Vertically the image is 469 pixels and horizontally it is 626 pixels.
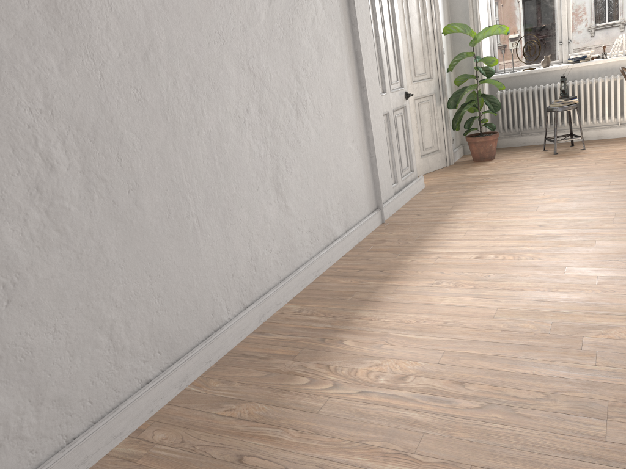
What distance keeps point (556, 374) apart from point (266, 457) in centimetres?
122

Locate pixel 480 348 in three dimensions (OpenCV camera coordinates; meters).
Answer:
(0.78, 0.51, 2.53)

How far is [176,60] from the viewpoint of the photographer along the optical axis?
104 inches

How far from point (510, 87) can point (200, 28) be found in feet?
17.3

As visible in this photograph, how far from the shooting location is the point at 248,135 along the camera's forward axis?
3141mm

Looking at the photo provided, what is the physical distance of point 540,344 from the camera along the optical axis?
248 cm

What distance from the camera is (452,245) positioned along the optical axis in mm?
3933

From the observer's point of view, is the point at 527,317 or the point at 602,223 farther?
the point at 602,223

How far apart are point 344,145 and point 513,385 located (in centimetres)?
247

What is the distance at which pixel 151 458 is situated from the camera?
2.16 metres

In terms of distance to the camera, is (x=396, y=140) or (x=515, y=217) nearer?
(x=515, y=217)

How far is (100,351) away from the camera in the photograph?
2.25 metres

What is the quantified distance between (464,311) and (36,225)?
6.85 feet

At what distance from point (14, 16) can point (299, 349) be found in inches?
75.2

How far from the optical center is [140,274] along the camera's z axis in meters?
2.44

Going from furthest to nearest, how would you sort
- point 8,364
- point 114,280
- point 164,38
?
point 164,38
point 114,280
point 8,364

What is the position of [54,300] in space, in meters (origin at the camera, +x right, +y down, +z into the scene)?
(-0.99, 0.24, 2.07)

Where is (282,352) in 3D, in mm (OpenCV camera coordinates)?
(-157, 590, 2817)

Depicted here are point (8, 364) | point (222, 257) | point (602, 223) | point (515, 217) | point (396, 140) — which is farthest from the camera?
point (396, 140)

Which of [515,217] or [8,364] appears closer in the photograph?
[8,364]

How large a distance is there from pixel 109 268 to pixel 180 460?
83cm

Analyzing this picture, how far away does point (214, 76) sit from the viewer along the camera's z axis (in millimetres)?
2886

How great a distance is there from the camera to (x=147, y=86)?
248 centimetres
